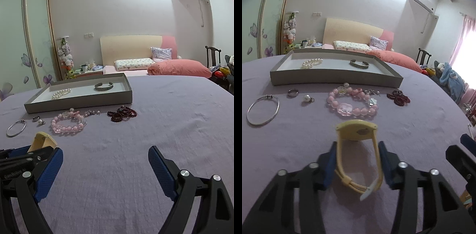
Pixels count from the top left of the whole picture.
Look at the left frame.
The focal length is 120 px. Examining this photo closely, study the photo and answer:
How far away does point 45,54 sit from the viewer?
1.614 metres

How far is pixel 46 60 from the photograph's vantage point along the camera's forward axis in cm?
165.8

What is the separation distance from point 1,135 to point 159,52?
2381 millimetres

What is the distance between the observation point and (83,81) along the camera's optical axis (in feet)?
1.572

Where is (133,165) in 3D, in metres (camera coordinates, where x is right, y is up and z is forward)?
(0.024, -0.067, 0.163)

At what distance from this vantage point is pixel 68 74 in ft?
6.723

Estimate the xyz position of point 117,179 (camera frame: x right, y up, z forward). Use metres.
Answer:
(0.002, -0.080, 0.146)

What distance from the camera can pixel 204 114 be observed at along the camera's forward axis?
247mm

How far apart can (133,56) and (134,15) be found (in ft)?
2.784

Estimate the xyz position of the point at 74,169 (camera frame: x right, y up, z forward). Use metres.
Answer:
(-0.060, -0.076, 0.161)

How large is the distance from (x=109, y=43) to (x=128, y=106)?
6.895ft

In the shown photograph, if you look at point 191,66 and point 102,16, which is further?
point 102,16

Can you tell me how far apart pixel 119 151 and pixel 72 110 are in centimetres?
17.7

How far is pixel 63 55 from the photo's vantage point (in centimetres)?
187.1

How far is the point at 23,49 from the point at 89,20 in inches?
51.79

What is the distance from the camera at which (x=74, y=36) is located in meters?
1.871

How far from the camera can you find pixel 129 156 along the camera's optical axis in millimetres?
178

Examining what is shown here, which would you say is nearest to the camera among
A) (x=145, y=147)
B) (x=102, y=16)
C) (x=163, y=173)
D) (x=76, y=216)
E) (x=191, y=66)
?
(x=163, y=173)

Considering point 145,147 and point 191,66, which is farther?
point 191,66

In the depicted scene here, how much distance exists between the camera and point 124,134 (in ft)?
0.723

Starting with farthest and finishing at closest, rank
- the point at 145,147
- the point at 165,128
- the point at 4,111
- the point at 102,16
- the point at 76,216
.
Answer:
1. the point at 102,16
2. the point at 4,111
3. the point at 165,128
4. the point at 145,147
5. the point at 76,216

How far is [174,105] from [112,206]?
266 millimetres

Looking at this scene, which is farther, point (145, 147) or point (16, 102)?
point (16, 102)
